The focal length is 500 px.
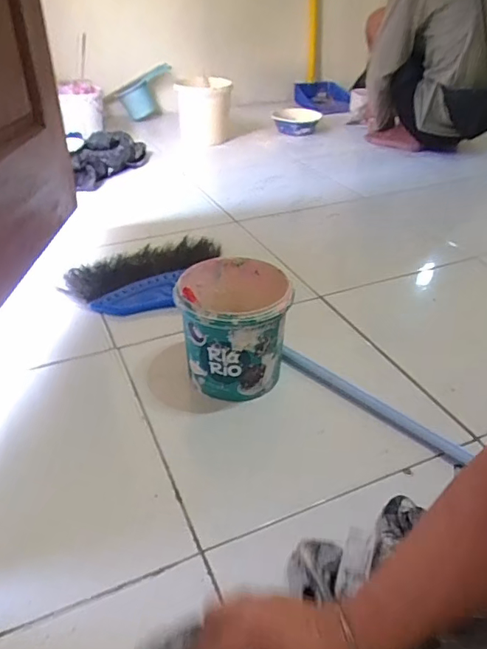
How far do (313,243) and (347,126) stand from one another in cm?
81.9

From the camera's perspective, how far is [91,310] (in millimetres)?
882

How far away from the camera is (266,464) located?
653 millimetres

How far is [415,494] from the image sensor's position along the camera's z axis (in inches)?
23.50

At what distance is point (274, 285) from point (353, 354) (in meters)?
0.224

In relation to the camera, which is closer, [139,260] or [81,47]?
[139,260]

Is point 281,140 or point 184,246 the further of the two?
point 281,140

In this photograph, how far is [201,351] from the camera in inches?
26.97

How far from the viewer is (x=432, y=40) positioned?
1.435 meters

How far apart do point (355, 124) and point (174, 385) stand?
152.8 centimetres

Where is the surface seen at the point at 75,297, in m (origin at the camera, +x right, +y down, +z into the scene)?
(-0.305, -0.048, 0.910)

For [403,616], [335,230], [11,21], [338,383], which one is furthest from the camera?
[335,230]

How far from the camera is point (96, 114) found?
1.504 m

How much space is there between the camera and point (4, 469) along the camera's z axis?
0.609 m

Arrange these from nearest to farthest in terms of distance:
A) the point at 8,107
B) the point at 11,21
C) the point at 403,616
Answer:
the point at 403,616, the point at 11,21, the point at 8,107

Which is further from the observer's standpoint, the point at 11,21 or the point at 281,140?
the point at 281,140

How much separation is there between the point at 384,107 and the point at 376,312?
1015mm

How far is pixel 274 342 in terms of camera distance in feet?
2.246

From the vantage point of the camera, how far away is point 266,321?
2.125ft

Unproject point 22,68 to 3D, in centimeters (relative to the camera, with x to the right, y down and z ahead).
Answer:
(-39.3, -45.5, 88.5)

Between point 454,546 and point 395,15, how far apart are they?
4.989 ft

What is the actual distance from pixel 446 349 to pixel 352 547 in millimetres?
508

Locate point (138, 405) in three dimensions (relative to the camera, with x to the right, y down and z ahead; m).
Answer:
(-0.148, 0.114, 0.704)
